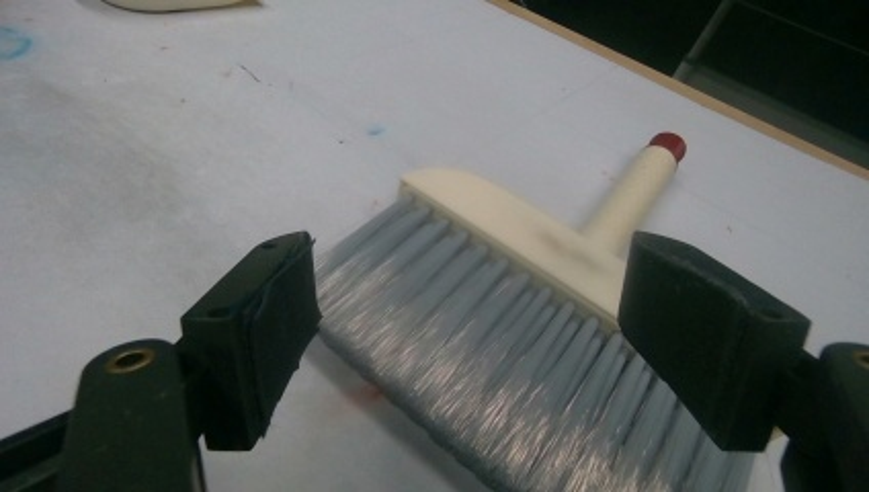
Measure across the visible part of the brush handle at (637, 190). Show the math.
Actual size: about 1.9 cm
Opposite edges: (622, 179), (653, 202)
Size in the image = sqrt((653 - 622)^2 + (202 - 179)^2) = 39 px
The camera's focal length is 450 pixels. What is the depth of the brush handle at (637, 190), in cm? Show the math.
Distance = focal length * actual size / size in the image = 450 * 1.9 / 39 = 21.9 cm
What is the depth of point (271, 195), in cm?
19.4
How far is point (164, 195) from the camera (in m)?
0.18
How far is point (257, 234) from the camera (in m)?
0.18
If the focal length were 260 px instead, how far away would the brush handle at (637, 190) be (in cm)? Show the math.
Distance = focal length * actual size / size in the image = 260 * 1.9 / 39 = 12.7 cm
